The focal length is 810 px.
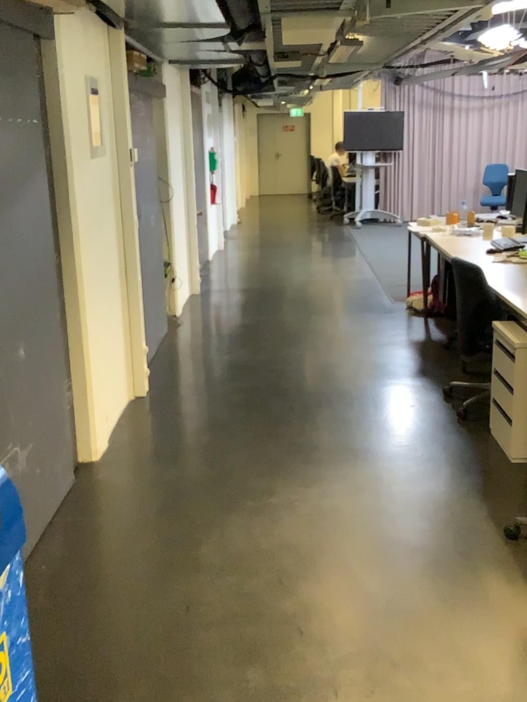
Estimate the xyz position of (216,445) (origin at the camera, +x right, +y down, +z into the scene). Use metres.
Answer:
(-0.25, 0.49, 4.26)

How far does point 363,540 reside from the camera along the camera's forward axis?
3.25 meters

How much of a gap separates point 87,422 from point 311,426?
1207mm

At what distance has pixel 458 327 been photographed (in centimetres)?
495

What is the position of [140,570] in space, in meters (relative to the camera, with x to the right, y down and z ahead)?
(-0.46, 0.82, 3.08)

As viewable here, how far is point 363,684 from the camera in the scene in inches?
95.5

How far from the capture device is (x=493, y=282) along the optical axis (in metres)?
4.30

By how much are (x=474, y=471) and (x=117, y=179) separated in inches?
100

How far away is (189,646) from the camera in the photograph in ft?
8.60

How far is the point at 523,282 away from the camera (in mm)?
4431

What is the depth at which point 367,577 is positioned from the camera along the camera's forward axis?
299cm

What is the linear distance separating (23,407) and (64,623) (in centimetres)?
79

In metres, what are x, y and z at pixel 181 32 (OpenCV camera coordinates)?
(-0.50, -1.95, 4.92)

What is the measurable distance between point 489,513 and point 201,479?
1318 mm

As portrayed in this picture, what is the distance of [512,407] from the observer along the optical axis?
12.6 feet

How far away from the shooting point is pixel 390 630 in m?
2.67
